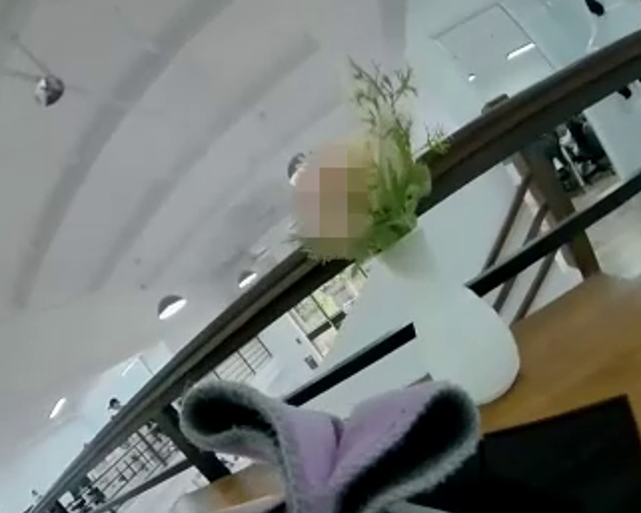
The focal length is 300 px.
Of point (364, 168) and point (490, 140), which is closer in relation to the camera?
point (364, 168)

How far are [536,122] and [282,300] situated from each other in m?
0.578

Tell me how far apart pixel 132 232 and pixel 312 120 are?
364.7cm

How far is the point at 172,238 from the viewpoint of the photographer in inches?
226.22

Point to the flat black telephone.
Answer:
(576, 484)

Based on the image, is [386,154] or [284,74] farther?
[284,74]

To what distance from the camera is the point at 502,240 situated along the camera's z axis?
5.982 ft

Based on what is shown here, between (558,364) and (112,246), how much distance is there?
242.17 inches

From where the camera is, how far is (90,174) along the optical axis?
147.40 inches

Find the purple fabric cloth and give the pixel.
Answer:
(332, 488)

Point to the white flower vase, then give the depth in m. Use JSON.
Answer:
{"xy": [466, 348], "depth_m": 0.306}

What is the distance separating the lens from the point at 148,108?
3.645 metres

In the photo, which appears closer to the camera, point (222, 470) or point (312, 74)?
point (222, 470)

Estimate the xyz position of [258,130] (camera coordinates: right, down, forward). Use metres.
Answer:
(-0.980, -2.059, 5.008)

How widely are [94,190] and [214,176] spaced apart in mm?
1936

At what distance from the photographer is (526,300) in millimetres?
1740

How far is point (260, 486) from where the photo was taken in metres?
0.462

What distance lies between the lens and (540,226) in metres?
1.788

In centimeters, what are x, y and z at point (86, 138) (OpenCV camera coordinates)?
(-283.1, -163.8, 336.0)

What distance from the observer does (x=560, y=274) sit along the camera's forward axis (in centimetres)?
181.0
